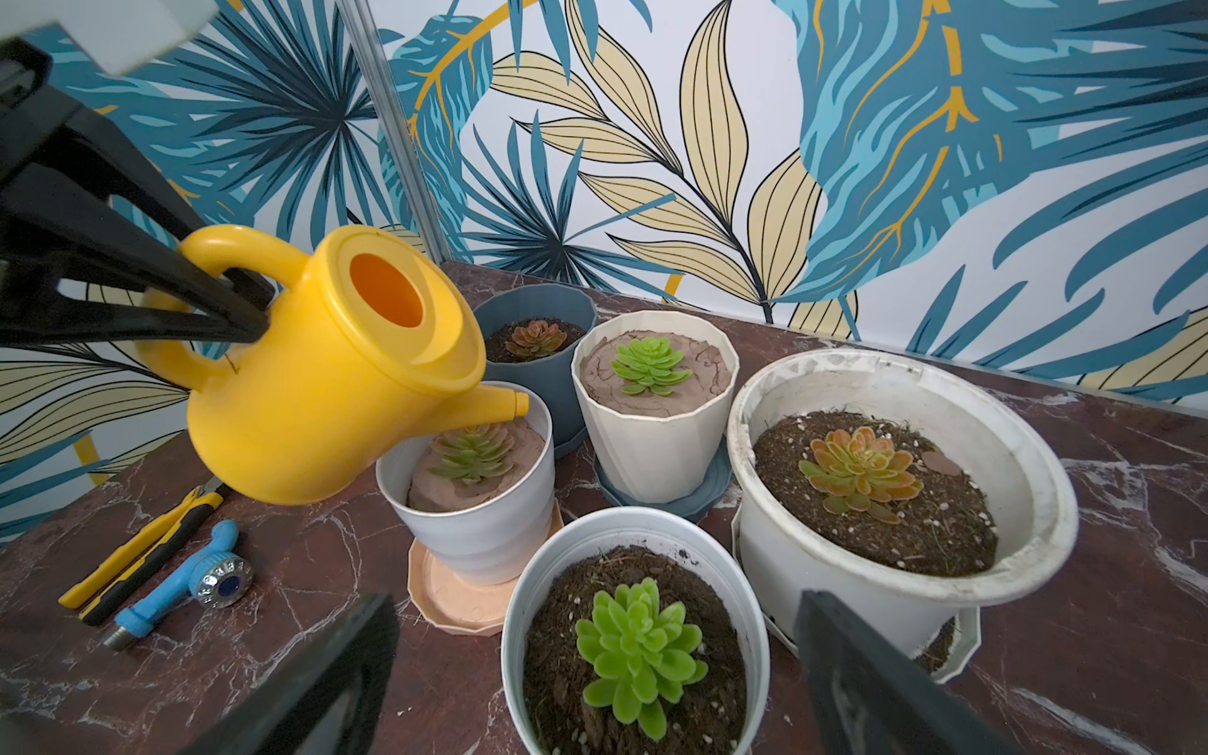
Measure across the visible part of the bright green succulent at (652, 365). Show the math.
Physical span ≈ 5.3 cm
Edges: (625, 378), (683, 352)
Span in the image = √((683 - 625)² + (378 - 352)²) = 64 px
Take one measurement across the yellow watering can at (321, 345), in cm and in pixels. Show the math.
Physical span ≈ 11.0 cm
Edges: (276, 238), (370, 463)
Span in the image = √((370 - 276)² + (463 - 238)²) = 244 px
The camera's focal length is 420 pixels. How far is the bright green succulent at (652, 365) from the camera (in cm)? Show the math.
Depth = focal length × physical span / span in the image = 420 × 5.3 / 64 = 34.8 cm
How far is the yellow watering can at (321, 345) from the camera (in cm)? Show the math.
Depth = focal length × physical span / span in the image = 420 × 11.0 / 244 = 18.9 cm
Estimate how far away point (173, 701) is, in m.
0.32
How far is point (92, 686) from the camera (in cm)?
33.8
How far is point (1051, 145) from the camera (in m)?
0.39
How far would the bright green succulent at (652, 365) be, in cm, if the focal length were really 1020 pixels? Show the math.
Depth = focal length × physical span / span in the image = 1020 × 5.3 / 64 = 84.5 cm
